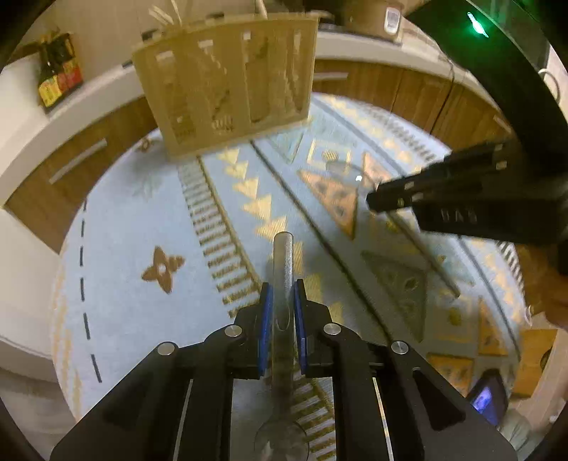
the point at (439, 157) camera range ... 23.8 cm
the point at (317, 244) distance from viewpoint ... 17.0 cm
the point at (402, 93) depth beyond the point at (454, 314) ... 34.5 cm
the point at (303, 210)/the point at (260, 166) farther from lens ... the point at (260, 166)
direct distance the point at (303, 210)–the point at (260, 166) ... 7.0 cm
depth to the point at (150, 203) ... 19.2 cm
